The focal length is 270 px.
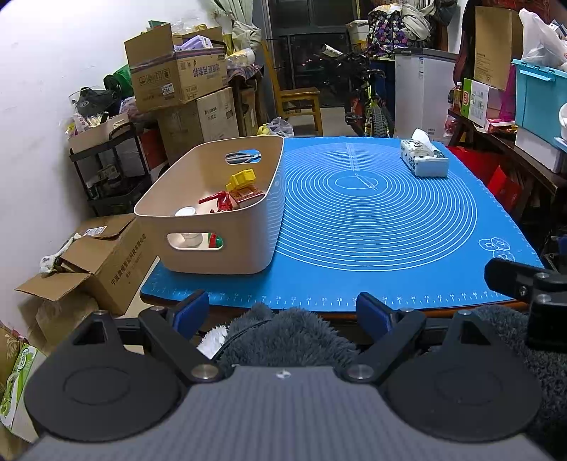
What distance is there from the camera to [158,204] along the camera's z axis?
40.6 centimetres

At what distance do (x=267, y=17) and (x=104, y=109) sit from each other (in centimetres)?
191.9

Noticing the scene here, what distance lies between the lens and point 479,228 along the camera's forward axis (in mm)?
404

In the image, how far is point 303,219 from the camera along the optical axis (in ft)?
1.585

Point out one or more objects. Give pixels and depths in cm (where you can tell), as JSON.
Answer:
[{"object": "red toy", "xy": [221, 202], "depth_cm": 47.2}, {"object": "blue mat", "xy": [371, 220], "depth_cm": 46.0}, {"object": "small white cup", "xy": [184, 211]}, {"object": "beige bin", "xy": [226, 255], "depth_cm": 34.9}, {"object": "tissue box", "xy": [424, 159], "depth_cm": 55.3}, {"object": "yellow toy", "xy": [242, 179], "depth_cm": 48.4}]

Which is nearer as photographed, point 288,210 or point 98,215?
point 288,210

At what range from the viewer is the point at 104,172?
3.613 feet

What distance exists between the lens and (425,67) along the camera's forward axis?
1257 millimetres

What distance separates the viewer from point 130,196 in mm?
1054

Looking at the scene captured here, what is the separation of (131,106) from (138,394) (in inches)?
54.70

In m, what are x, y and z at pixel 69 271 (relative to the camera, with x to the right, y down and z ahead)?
(-0.817, 0.150, 0.752)

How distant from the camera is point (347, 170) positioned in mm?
636

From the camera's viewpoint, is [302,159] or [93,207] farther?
[93,207]

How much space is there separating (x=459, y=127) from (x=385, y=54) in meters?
1.068

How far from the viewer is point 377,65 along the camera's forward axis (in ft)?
6.255

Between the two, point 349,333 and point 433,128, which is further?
point 433,128

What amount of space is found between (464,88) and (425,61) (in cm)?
38.9

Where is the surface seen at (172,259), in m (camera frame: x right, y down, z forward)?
(-0.167, 0.041, 0.368)
